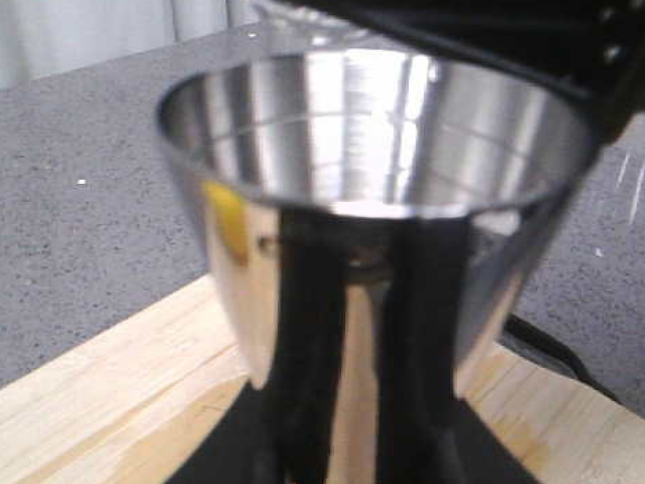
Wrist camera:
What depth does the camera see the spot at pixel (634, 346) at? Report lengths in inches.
14.2 in.
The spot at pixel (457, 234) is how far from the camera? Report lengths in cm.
5.8 cm.
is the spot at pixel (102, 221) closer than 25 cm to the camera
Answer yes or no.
No.
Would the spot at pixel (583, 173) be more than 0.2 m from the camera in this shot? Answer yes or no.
No.
